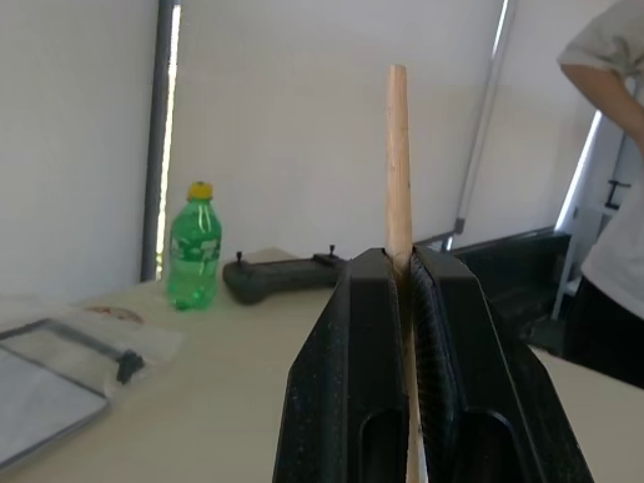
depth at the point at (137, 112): 85.6 centimeters
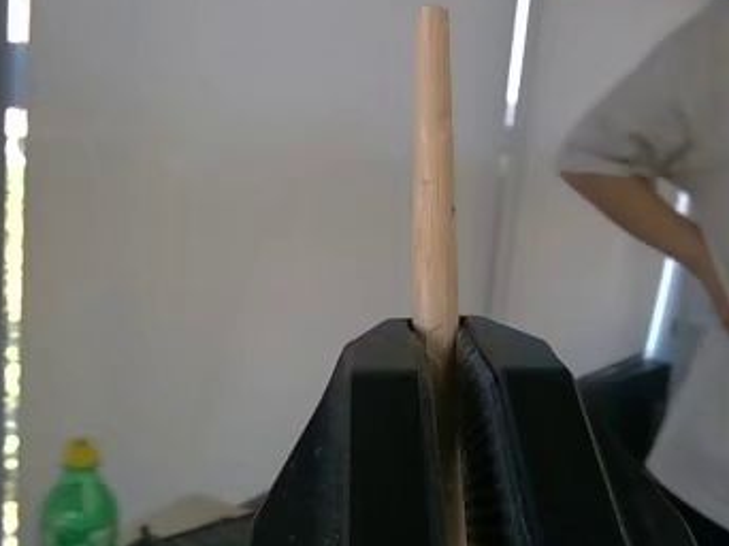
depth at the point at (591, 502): 6.6 centimeters
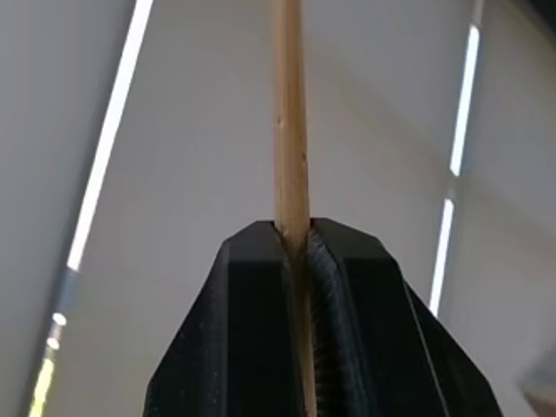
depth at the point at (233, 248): 8.5 centimeters
